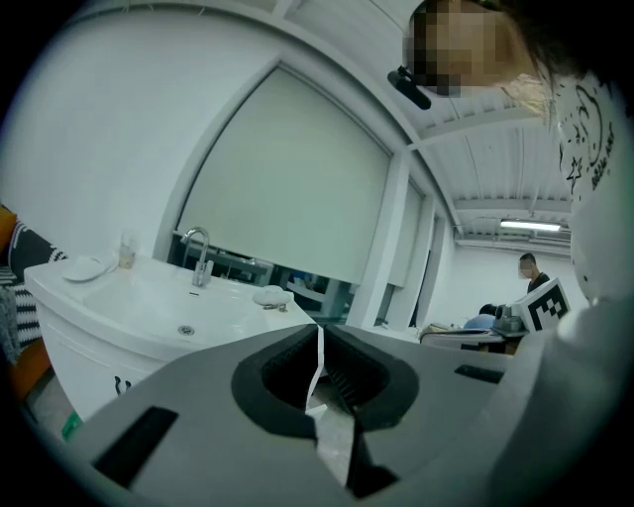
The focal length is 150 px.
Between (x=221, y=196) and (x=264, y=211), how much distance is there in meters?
0.284

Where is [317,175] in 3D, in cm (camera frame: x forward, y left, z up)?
(108.3, 1.0, 59.0)

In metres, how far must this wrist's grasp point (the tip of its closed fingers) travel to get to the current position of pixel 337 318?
1.817

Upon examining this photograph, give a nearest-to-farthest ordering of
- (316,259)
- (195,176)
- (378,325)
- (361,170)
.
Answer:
1. (195,176)
2. (316,259)
3. (361,170)
4. (378,325)

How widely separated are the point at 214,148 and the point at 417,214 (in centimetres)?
264.0

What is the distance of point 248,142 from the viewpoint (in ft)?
2.585

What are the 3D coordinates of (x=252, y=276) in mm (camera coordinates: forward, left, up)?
(1464, 693, -261)

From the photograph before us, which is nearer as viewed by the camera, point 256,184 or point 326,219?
point 256,184

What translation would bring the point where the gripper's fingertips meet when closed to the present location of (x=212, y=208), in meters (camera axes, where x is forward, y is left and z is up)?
(0.641, 0.631, 0.308)

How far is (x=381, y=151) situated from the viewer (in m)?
1.474

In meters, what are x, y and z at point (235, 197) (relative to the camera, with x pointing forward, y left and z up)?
(0.811, 0.508, 0.330)

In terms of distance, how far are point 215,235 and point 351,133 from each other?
1.466 m

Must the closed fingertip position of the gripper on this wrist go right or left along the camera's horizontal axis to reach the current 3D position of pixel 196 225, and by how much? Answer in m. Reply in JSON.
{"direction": "left", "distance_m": 0.714}

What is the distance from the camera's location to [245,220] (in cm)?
86.2

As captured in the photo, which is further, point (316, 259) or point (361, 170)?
point (361, 170)

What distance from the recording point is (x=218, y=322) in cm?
45.3

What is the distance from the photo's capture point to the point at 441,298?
294.6cm

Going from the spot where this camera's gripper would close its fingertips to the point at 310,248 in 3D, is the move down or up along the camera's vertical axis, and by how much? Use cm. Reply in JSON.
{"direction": "up", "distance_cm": 8.1}

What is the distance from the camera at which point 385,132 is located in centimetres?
131.7

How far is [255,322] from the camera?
52.6cm

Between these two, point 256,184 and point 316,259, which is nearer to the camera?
point 256,184

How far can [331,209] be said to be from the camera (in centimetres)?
118.9

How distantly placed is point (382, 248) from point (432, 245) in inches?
83.73

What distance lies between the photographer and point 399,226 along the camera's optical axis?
59.18 inches

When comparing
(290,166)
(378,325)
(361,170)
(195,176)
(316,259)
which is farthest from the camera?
(378,325)

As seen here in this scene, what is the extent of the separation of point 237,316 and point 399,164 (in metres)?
2.020

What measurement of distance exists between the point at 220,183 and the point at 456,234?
16.284ft
